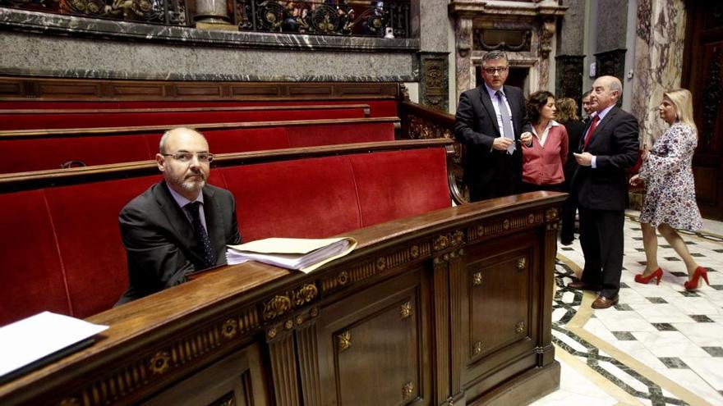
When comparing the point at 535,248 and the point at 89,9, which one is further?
the point at 89,9

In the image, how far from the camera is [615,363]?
79.2 inches

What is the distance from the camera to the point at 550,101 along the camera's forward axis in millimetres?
3203

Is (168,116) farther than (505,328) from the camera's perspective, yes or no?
Yes

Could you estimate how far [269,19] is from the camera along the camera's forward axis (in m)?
5.02

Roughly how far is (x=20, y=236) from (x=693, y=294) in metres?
3.59

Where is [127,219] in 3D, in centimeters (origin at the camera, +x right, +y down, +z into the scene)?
(-67, 5, 119)

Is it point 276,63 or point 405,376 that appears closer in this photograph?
point 405,376

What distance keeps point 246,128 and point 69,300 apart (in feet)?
4.97

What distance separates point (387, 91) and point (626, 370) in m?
4.30

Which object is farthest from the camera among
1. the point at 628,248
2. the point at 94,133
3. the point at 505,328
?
the point at 628,248

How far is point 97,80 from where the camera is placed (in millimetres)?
3967

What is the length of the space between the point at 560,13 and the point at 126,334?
7.33m

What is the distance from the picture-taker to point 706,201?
4.74 metres

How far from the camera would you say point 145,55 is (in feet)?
14.0

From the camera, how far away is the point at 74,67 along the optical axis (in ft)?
12.8

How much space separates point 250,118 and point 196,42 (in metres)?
1.64

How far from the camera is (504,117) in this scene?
8.11 feet

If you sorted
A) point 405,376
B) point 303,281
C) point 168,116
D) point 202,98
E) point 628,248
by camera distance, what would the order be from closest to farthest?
point 303,281 → point 405,376 → point 168,116 → point 628,248 → point 202,98

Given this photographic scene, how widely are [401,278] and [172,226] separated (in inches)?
28.0

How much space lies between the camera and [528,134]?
2.30 metres

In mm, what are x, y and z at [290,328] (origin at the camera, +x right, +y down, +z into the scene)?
(-167, 295, 970)

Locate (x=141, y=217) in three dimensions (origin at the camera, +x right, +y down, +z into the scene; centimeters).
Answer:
(-63, 4, 119)
